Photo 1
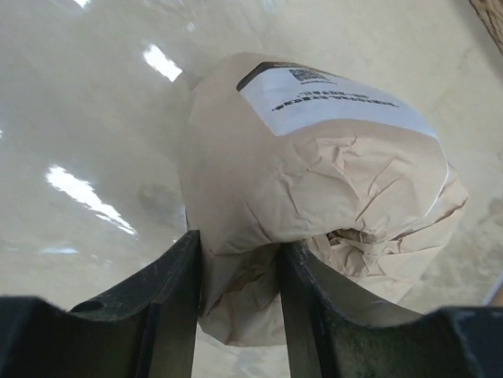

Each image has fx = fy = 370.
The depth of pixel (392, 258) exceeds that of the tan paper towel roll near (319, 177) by 3.7 cm.
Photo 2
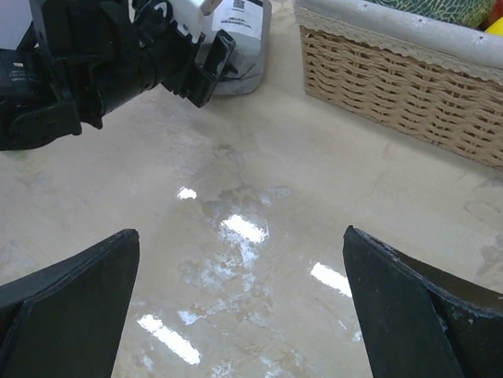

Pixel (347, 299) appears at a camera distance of 40.2 cm.
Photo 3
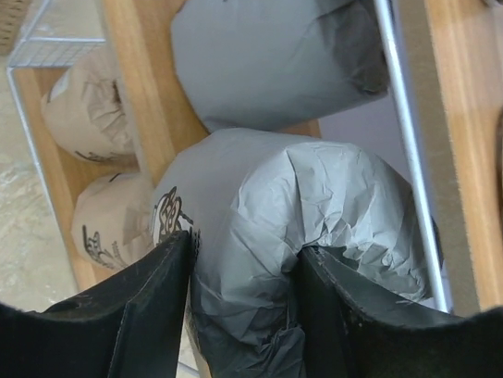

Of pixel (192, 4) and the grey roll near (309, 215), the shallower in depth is the grey roll near (309, 215).
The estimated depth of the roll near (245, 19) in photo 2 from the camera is 45.2 cm.
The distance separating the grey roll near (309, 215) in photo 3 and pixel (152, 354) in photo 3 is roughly 6.5 cm.
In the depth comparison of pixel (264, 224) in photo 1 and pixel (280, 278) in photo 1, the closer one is pixel (264, 224) in photo 1.
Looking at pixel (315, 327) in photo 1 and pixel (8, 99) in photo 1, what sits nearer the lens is pixel (315, 327) in photo 1.
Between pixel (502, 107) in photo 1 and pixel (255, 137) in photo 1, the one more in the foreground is pixel (255, 137) in photo 1.
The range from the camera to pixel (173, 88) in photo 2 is 41.7 cm.
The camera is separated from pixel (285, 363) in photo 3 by 12.0 cm.
